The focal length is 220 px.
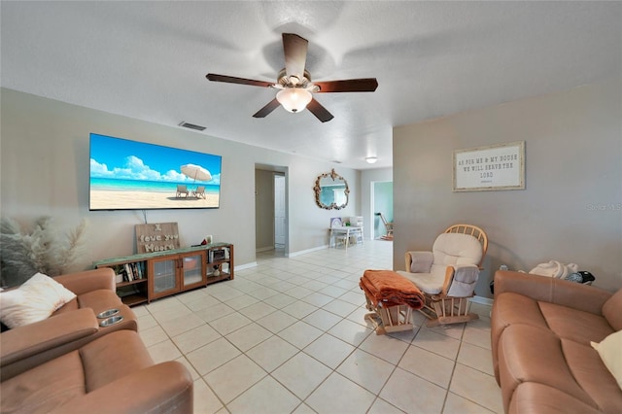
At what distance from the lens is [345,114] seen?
2.76 m

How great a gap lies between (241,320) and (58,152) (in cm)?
273

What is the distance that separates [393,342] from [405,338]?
5.8 inches

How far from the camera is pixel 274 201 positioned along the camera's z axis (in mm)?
6023

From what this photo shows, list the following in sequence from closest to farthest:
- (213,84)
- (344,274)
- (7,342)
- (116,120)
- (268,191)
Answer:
(7,342) < (213,84) < (116,120) < (344,274) < (268,191)

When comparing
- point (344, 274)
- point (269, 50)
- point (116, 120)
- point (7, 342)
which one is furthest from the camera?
point (344, 274)

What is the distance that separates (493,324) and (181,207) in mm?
3771

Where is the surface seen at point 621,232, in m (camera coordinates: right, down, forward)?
(2.86, 0.24, 2.00)

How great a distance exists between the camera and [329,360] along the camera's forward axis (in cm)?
173

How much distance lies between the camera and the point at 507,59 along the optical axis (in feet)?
5.70

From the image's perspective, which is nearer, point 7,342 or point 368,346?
point 7,342

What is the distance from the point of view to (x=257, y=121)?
119 inches

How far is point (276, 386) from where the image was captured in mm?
1485

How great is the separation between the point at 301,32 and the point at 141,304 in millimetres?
3376

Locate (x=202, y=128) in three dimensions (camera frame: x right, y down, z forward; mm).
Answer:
(-1620, -1169, 3256)

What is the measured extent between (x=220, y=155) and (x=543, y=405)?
4081 mm

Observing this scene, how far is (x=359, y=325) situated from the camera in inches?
87.3

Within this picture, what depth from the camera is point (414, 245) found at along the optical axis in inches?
126

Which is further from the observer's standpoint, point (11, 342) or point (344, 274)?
point (344, 274)

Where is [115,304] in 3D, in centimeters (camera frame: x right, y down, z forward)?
(-154, 77, 171)

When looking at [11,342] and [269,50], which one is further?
[269,50]

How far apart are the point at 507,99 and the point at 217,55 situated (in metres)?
2.99

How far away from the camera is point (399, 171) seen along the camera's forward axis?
3.29 metres
